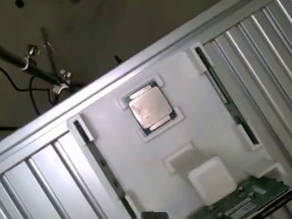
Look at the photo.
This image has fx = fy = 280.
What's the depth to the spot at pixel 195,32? Approx. 36.9 cm
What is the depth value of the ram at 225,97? Approx. 34.1 cm
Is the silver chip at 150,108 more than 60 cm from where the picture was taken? No
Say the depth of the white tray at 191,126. Approx. 35.3 cm
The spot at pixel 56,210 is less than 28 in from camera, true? Yes
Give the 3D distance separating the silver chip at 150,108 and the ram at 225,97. Approx. 9.0 cm
